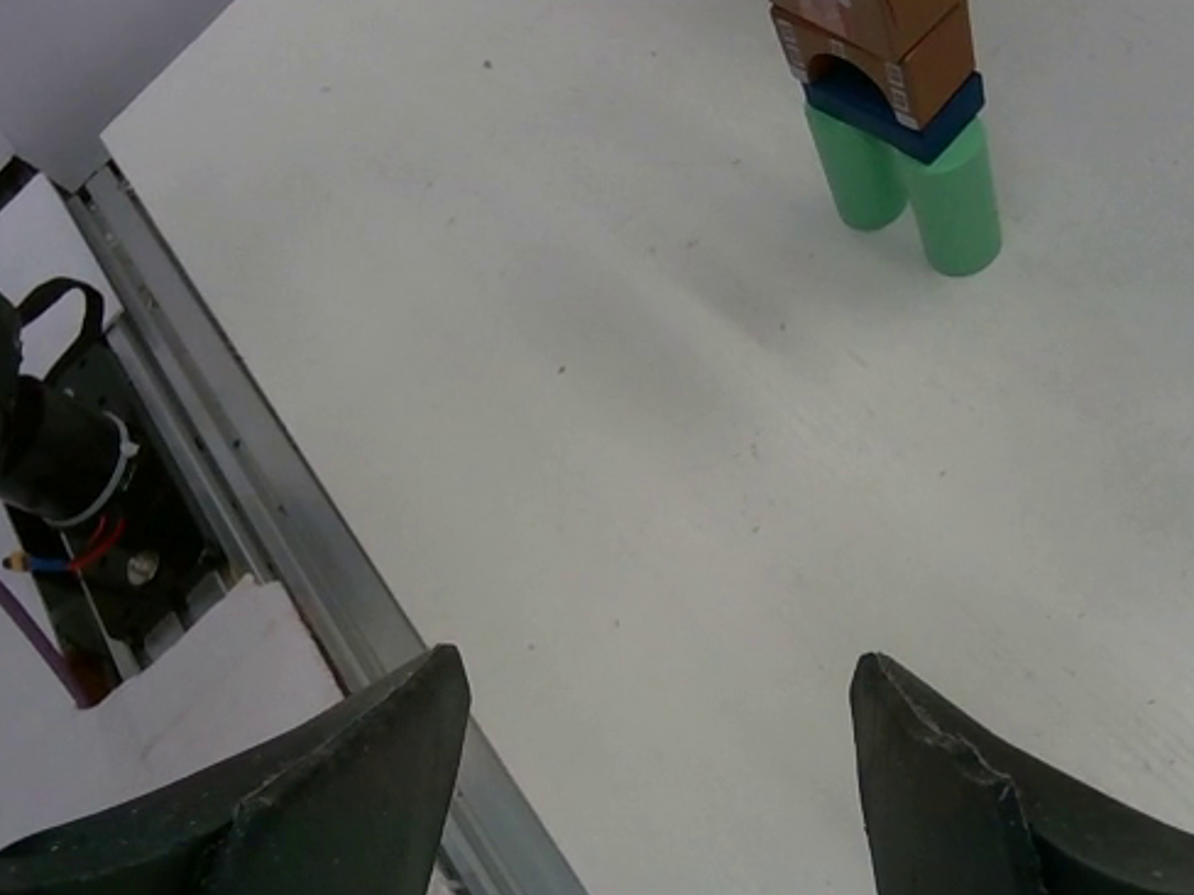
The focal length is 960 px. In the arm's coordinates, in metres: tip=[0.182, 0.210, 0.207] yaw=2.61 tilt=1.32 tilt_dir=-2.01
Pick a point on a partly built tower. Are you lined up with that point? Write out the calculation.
Partly built tower: pixel (894, 89)
Spot straight below the gripper: (885, 839)
Gap right in the image ≈ 0.038 m
Gap up in the image ≈ 0.213 m
Image right, in the arm's axes = (cos(yaw), sin(yaw)) = (cos(2.61), sin(2.61)) = (-0.862, 0.507)
Image up, in the arm's axes = (-sin(yaw), cos(yaw)) = (-0.507, -0.862)
Move = gap right · image right + gap up · image up = 0.038 · (-0.862, 0.507) + 0.213 · (-0.507, -0.862) = (-0.141, -0.164) m
New position = tip + move = (0.182, 0.210) + (-0.141, -0.164) = (0.041, 0.046) m
Distance to move = √((-0.141)² + (-0.164)²) = 0.216 m
Lined up (within 0.02 m)? 0.216 ≥ 0.02, so no
